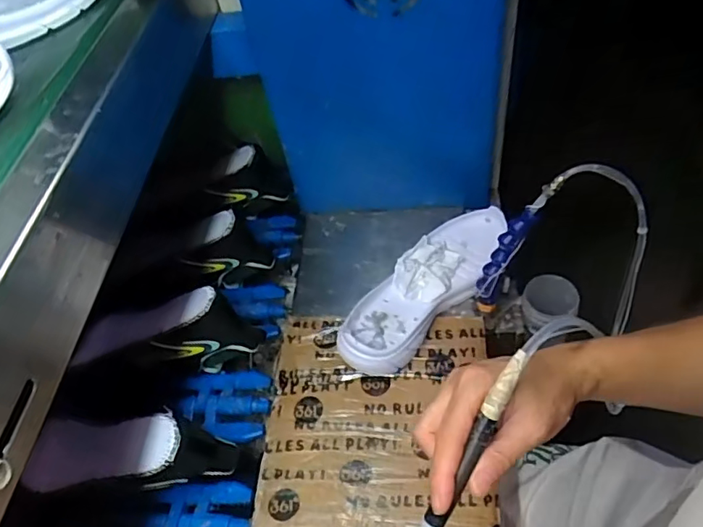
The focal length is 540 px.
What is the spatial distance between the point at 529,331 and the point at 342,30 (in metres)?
0.451

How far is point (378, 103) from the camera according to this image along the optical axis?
0.717 metres

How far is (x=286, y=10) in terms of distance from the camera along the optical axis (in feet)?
1.919

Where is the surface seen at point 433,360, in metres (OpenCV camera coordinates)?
(0.098, 0.115, 0.648)

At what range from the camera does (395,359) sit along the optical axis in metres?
0.624

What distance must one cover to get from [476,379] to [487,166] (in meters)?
0.565

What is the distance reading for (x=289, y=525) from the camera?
55.3 centimetres

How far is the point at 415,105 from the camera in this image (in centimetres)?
74.1

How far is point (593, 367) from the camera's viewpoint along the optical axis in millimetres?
398

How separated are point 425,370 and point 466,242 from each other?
19.3 cm

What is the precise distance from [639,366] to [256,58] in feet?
1.675

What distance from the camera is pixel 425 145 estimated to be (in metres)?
0.801

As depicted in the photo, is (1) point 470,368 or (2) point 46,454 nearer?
(1) point 470,368

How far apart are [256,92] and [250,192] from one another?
0.155 metres

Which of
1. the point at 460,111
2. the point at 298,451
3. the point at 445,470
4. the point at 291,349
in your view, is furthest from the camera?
the point at 460,111

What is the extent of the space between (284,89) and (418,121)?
0.661 feet

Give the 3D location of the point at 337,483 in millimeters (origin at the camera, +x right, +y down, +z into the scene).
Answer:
(-15, 231, 573)

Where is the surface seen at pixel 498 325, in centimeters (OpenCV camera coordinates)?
(19.9, 8.4, 73.7)

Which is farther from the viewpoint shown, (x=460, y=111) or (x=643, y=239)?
(x=460, y=111)

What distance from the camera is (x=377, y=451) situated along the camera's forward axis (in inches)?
23.10

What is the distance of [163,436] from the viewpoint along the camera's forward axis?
0.562m

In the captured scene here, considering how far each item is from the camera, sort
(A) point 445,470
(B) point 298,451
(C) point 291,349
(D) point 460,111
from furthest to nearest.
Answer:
(D) point 460,111 → (C) point 291,349 → (B) point 298,451 → (A) point 445,470

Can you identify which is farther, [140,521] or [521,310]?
[521,310]
